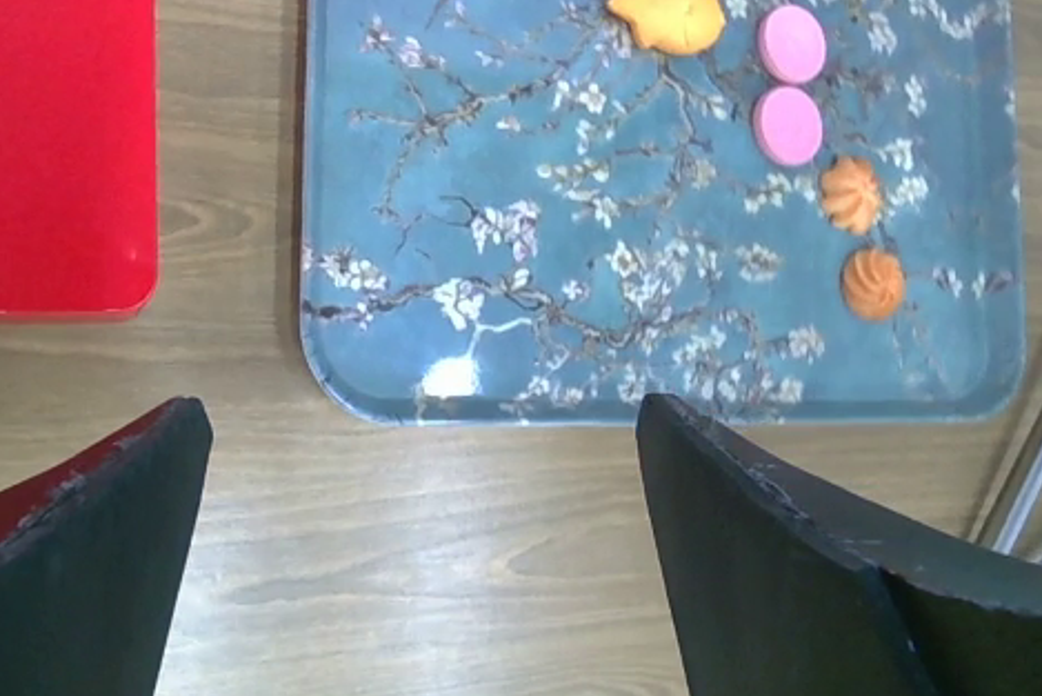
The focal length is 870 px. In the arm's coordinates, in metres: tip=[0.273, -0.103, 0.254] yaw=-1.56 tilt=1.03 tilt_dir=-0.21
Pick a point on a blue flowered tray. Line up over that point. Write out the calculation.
Blue flowered tray: at (552, 234)
Spot straight below the gripper: (235, 407)
Offset right in the picture ≈ 0.153 m
Offset up in the picture ≈ 0.083 m
Picture right, in the arm's axes = (cos(yaw), sin(yaw)) = (cos(-1.56), sin(-1.56)) = (0.011, -1.000)
Picture up, in the arm's axes = (-sin(yaw), cos(yaw)) = (1.000, 0.011)
Move = offset right × picture right + offset up × picture up = 0.153 × (0.011, -1.000) + 0.083 × (1.000, 0.011) = (0.085, -0.152) m
New position = tip + move = (0.273, -0.103) + (0.085, -0.152) = (0.358, -0.255) m
Length of the move = √(0.085² + (-0.152)²) = 0.174 m
Already lined up (within 0.02 m)? 0.174 ≥ 0.02, so no
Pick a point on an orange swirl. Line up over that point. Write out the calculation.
Orange swirl: at (874, 283)
Spot straight below the gripper: (235, 407)
Offset right in the picture ≈ 0.352 m
Offset up in the picture ≈ 0.065 m
Picture right, in the arm's axes = (cos(yaw), sin(yaw)) = (cos(-1.56), sin(-1.56)) = (0.011, -1.000)
Picture up, in the arm's axes = (-sin(yaw), cos(yaw)) = (1.000, 0.011)
Move = offset right × picture right + offset up × picture up = 0.352 × (0.011, -1.000) + 0.065 × (1.000, 0.011) = (0.069, -0.351) m
New position = tip + move = (0.273, -0.103) + (0.069, -0.351) = (0.342, -0.454) m
Length of the move = √(0.069² + (-0.351)²) = 0.358 m
Already lined up (within 0.02 m)? 0.358 ≥ 0.02, so no
